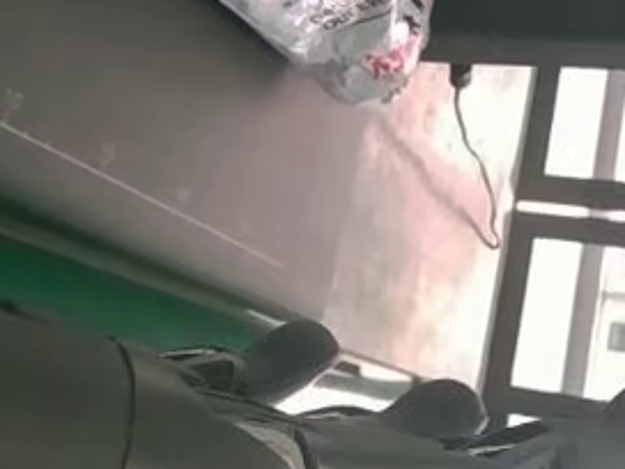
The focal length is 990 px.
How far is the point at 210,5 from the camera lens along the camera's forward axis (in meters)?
0.420

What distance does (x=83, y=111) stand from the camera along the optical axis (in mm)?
364

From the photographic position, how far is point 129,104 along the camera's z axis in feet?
1.261

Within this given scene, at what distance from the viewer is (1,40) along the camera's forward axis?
12.92 inches

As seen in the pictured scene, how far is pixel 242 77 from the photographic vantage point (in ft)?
1.462

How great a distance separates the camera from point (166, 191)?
16.16 inches

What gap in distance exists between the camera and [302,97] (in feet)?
1.614

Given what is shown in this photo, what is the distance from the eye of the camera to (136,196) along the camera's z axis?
39.5 centimetres
